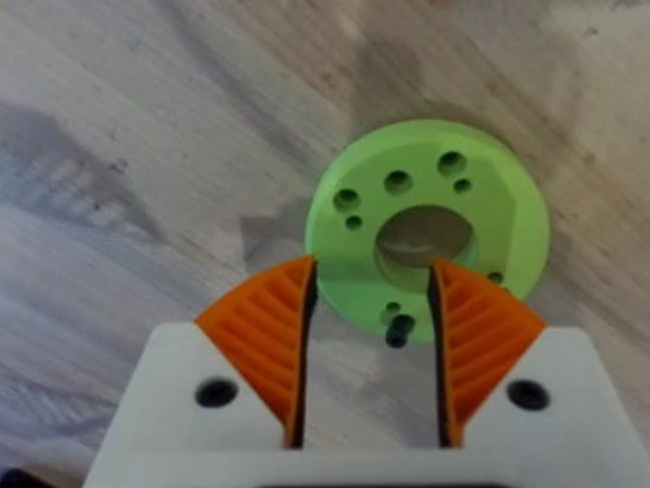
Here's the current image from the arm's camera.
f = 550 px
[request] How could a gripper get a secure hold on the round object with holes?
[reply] Close the fingers on opposite sides of its outer edge, or grip its rim through the central hole.
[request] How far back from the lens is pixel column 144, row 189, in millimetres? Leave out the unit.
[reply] 220
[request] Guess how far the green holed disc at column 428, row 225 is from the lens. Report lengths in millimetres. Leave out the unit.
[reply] 211
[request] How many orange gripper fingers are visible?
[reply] Two
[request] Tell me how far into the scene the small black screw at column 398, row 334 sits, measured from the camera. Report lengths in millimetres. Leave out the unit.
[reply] 207
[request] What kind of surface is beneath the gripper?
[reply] It is a greyish-brown surface with a wood-grain look.
